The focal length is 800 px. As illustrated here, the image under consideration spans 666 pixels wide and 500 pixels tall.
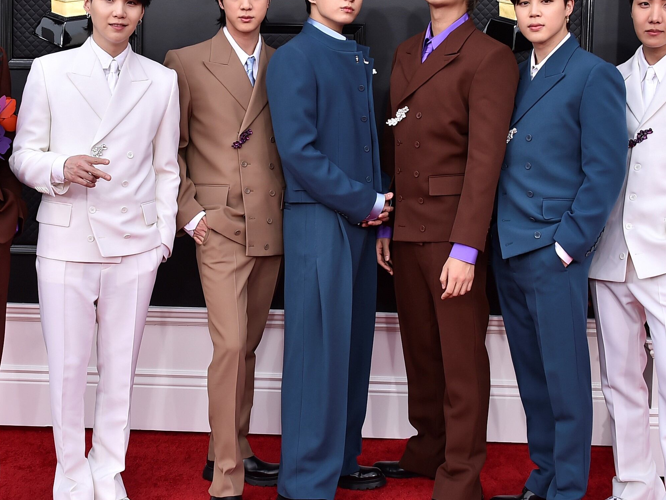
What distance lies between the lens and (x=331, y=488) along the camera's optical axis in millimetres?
2588

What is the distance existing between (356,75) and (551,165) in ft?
2.25

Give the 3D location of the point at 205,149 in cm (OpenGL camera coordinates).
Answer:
(-43, 34, -264)

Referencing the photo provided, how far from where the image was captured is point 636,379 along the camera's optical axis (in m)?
2.63

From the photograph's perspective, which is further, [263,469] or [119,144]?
[263,469]

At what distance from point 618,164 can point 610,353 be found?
0.63 metres

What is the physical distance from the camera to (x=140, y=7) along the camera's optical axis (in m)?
2.45

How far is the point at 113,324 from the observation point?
2511mm

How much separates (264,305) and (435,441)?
813mm

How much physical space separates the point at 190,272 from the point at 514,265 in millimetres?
1439

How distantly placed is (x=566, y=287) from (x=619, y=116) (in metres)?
0.54

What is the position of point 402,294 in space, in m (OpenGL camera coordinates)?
(0.24, -0.15, -2.77)

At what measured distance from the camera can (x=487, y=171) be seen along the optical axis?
246 centimetres

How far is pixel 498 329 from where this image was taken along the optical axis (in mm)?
3371

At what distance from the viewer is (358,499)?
110 inches

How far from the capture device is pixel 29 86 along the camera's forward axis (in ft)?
7.82

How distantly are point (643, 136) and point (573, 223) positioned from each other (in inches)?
14.0

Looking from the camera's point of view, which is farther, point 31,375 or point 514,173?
point 31,375

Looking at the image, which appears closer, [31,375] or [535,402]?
[535,402]

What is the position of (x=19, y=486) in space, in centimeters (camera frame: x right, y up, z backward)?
(-111, -84, -280)

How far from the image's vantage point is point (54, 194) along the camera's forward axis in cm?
237
